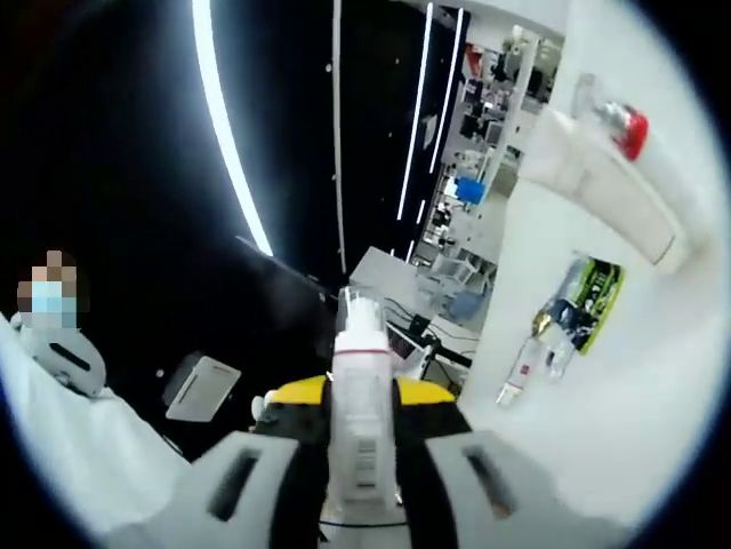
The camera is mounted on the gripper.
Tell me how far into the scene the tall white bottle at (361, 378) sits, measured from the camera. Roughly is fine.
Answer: approx. 0.1 metres
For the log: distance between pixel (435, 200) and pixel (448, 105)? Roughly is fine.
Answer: approx. 2.5 metres
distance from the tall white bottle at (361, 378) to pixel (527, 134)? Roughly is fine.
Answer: approx. 2.4 metres
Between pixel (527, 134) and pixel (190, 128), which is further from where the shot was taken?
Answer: pixel (527, 134)
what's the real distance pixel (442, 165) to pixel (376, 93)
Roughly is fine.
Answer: approx. 3.0 metres
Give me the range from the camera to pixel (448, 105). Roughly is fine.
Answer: approx. 4.5 metres
